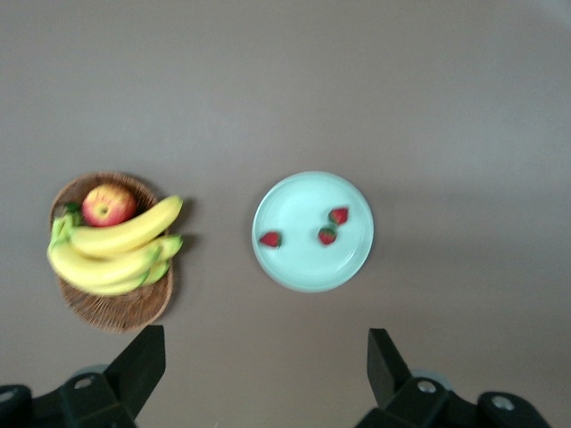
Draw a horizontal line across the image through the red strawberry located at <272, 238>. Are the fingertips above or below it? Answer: Below.
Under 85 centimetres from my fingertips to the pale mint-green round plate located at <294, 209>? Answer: Yes.
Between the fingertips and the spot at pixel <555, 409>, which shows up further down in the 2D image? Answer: The spot at pixel <555, 409>.
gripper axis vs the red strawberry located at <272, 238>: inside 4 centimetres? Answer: Yes.
